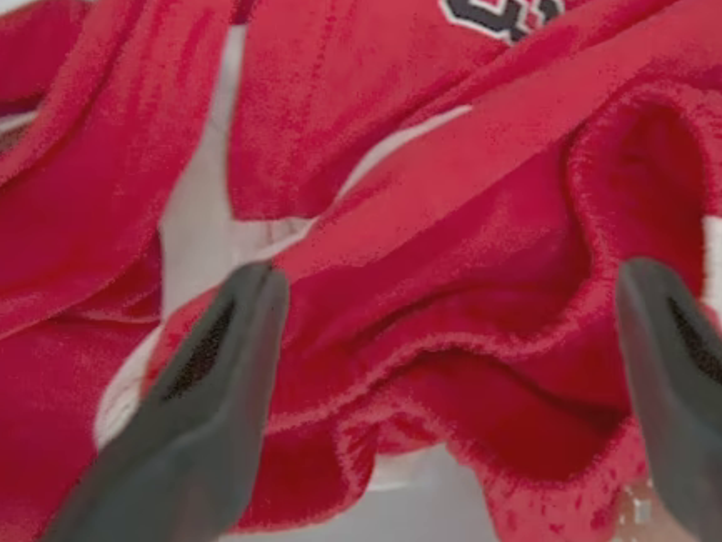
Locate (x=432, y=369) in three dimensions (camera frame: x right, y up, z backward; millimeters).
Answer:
(14, -19, -160)

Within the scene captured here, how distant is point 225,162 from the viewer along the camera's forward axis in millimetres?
180

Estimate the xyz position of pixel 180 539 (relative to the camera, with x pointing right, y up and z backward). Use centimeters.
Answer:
(-1.6, -2.4, -7.7)

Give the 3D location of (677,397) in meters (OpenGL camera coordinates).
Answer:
(0.033, -0.013, -0.084)

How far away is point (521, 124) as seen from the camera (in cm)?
14.7

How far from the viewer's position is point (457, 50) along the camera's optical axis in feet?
0.532

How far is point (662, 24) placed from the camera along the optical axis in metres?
0.150

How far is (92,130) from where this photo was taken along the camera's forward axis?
0.595ft

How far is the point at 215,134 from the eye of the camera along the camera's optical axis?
180 mm

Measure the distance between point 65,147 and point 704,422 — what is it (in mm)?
148

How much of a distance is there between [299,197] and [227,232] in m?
0.020

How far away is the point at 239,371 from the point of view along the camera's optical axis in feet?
0.303

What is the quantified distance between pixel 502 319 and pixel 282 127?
61 mm

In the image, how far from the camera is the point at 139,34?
0.575ft

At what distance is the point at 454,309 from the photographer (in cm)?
15.7
